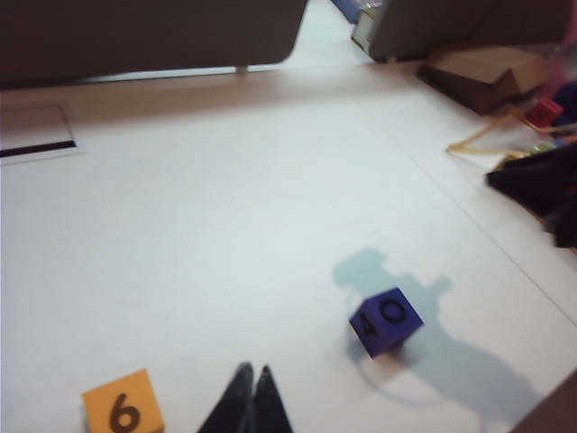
- Find the offset of the yellow block near x=123, y=407 from the fingertip point, expressed in the gripper frame. I need it in millimeters. Roughly is fine.
- left: 127 mm, down: 206 mm and forward: 144 mm
- How far the fingers are from the purple block near x=387, y=317? I need it in millimeters. Roughly is fine.
- 374 mm
